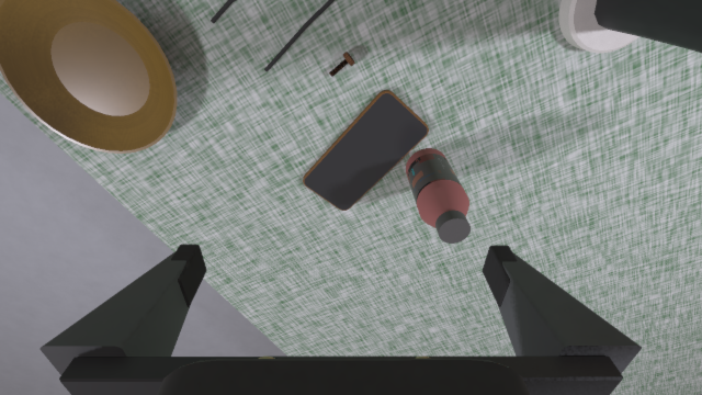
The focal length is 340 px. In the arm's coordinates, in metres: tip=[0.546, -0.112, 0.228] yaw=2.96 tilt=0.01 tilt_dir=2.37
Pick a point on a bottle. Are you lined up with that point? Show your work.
Bottle: pixel (439, 194)
Where the gripper would land: (343, 72)
Error right in the picture: about 0.094 m
Error up in the picture: about -0.093 m
Picture right, in the arm's axes = (cos(yaw), sin(yaw)) = (cos(2.96), sin(2.96)) = (-0.984, 0.181)
Picture up, in the arm's axes = (-sin(yaw), cos(yaw)) = (-0.181, -0.984)
Move = error right * picture right + error up * picture up = 0.094 * (-0.984, 0.181) + (-0.093) * (-0.181, -0.984) = (-0.076, 0.109) m
Goal = tip + move = (0.546, -0.112) + (-0.076, 0.109) = (0.470, -0.003) m
Distance to move = sqrt((-0.076)^2 + 0.109^2) = 0.133 m
Lined up (within 0.02 m)? 0.133 >= 0.02, so no
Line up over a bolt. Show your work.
Bolt: pixel (342, 64)
Where the gripper would land: (343, 72)
Error right in the picture: about 0.000 m
Error up in the picture: about 0.010 m
Picture right, in the arm's axes = (cos(yaw), sin(yaw)) = (cos(2.96), sin(2.96)) = (-0.984, 0.181)
Picture up, in the arm's axes = (-sin(yaw), cos(yaw)) = (-0.181, -0.984)
Move = error right * picture right + error up * picture up = 0.000 * (-0.984, 0.181) + 0.010 * (-0.181, -0.984) = (-0.002, -0.010) m
Goal = tip + move = (0.546, -0.112) + (-0.002, -0.010) = (0.544, -0.122) m
Distance to move = sqrt((-0.002)^2 + (-0.010)^2) = 0.010 m
Already lined up (within 0.02 m)? 0.010 < 0.02, so yes
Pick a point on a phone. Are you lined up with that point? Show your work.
Phone: pixel (365, 150)
Where the gripper would land: (343, 72)
Error right in the picture: about 0.027 m
Error up in the picture: about -0.088 m
Picture right, in the arm's axes = (cos(yaw), sin(yaw)) = (cos(2.96), sin(2.96)) = (-0.984, 0.181)
Picture up, in the arm's axes = (-sin(yaw), cos(yaw)) = (-0.181, -0.984)
Move = error right * picture right + error up * picture up = 0.027 * (-0.984, 0.181) + (-0.088) * (-0.181, -0.984) = (-0.011, 0.091) m
Goal = tip + move = (0.546, -0.112) + (-0.011, 0.091) = (0.535, -0.021) m
Distance to move = sqrt((-0.011)^2 + 0.091^2) = 0.092 m
Lined up (within 0.02 m)? 0.092 >= 0.02, so no
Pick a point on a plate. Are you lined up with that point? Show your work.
Plate: pixel (88, 71)
Where the gripper would land: (343, 72)
Error right in the picture: about -0.262 m
Error up in the picture: about -0.001 m
Picture right, in the arm's axes = (cos(yaw), sin(yaw)) = (cos(2.96), sin(2.96)) = (-0.984, 0.181)
Picture up, in the arm's axes = (-sin(yaw), cos(yaw)) = (-0.181, -0.984)
Move = error right * picture right + error up * picture up = -0.262 * (-0.984, 0.181) + (-0.001) * (-0.181, -0.984) = (0.258, -0.046) m
Goal = tip + move = (0.546, -0.112) + (0.258, -0.046) = (0.804, -0.158) m
Distance to move = sqrt(0.258^2 + (-0.046)^2) = 0.262 m
Lined up (within 0.02 m)? 0.262 >= 0.02, so no
